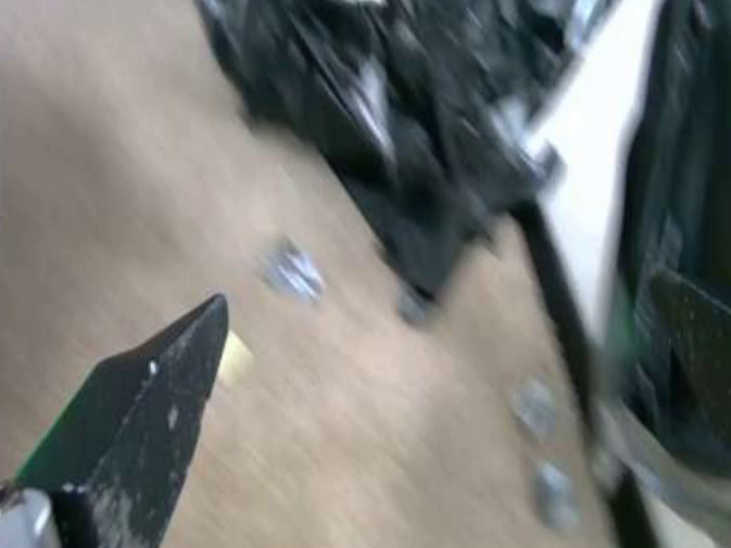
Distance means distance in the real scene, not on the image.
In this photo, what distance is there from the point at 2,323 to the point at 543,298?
61.2cm

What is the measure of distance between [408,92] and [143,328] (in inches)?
15.29

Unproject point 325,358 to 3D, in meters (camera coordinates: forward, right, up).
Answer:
(0.498, -0.036, -0.059)

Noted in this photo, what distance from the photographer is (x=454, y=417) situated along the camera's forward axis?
1.777 feet

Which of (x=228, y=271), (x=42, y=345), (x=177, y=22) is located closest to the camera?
(x=42, y=345)

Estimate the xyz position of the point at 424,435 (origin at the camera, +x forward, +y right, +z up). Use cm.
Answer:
(51.1, 5.8, -11.6)

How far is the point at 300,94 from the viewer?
0.603 metres

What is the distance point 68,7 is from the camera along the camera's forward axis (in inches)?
21.77

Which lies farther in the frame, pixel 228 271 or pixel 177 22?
pixel 177 22

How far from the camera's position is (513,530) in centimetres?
50.4

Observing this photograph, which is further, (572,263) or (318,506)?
(572,263)

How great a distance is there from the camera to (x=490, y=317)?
0.649 metres

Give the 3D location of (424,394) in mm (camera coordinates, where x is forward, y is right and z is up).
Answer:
(537, 61, -91)

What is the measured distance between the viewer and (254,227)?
0.533 m

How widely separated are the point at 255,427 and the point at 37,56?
33.4cm

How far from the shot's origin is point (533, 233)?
2.565ft

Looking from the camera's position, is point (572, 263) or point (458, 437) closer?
point (458, 437)

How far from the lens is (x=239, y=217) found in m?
0.530

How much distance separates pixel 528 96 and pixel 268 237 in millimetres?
516

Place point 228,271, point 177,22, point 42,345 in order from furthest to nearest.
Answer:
point 177,22 > point 228,271 > point 42,345

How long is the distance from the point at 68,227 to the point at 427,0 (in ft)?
1.709

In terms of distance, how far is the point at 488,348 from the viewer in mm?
619

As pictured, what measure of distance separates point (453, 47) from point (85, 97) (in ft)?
1.602
